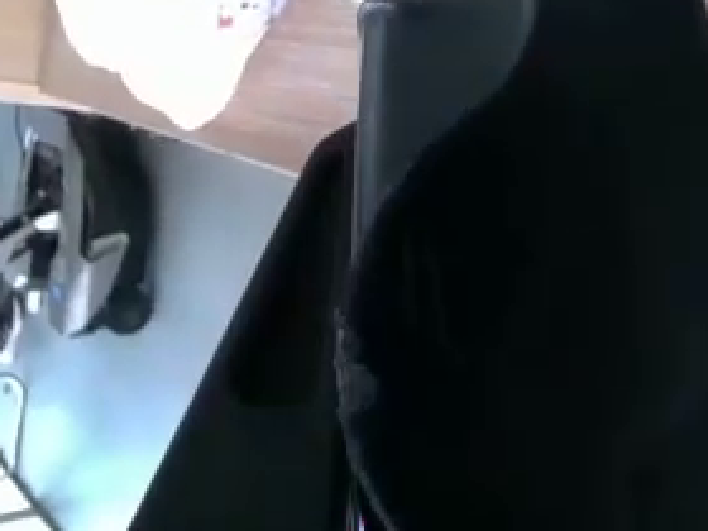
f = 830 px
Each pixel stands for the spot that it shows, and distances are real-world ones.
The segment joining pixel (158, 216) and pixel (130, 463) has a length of 0.72 m.
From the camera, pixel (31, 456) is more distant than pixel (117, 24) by 2.57 m.
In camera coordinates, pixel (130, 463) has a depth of 2.49 m.
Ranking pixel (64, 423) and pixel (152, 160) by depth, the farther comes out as pixel (64, 423).
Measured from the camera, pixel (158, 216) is 2.39 m away.
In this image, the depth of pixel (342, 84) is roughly 0.51 m.
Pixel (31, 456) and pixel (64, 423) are 0.35 m apart.
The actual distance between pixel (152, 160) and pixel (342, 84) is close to 2.00 m.
